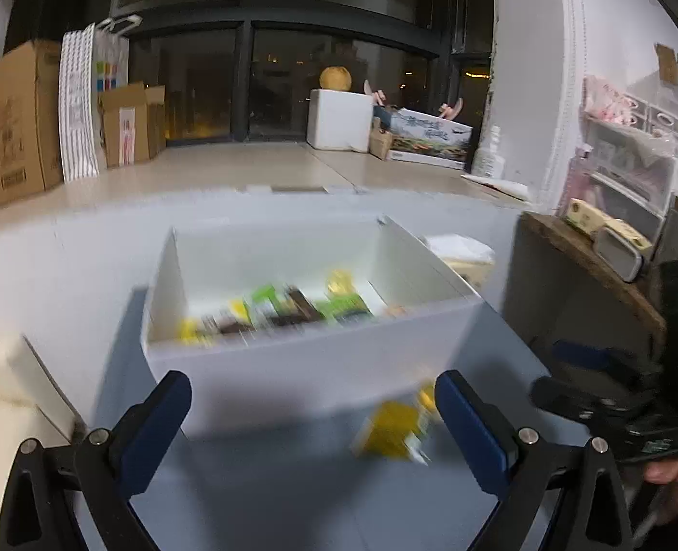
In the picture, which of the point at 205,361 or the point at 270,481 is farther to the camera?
the point at 270,481

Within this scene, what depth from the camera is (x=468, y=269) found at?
42.6cm

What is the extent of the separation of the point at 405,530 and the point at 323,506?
0.074m

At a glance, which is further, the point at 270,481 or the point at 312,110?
the point at 312,110

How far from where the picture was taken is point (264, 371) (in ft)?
0.648

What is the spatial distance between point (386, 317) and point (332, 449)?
0.436ft

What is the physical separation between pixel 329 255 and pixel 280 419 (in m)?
0.236

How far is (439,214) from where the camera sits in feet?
1.871

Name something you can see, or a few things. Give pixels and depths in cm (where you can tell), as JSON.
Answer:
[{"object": "yellow-green snack pack", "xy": [390, 431], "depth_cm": 24.0}, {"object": "dark wooden stand", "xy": [581, 285]}, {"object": "white open box", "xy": [311, 363], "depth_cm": 21.0}, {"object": "round yellow snack", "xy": [427, 394]}]

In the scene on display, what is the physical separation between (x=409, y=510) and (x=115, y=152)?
2.897 ft

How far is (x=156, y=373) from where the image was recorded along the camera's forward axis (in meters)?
0.164

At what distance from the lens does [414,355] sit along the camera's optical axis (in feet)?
0.852

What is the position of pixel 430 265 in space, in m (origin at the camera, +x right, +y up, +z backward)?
(0.105, 0.012, -0.329)

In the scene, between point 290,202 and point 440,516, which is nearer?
point 440,516

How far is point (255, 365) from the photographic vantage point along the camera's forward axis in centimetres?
19.1

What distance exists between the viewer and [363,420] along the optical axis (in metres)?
0.266

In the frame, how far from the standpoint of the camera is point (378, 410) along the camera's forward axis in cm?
27.7

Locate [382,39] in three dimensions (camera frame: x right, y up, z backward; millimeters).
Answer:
(170, 815, -779)
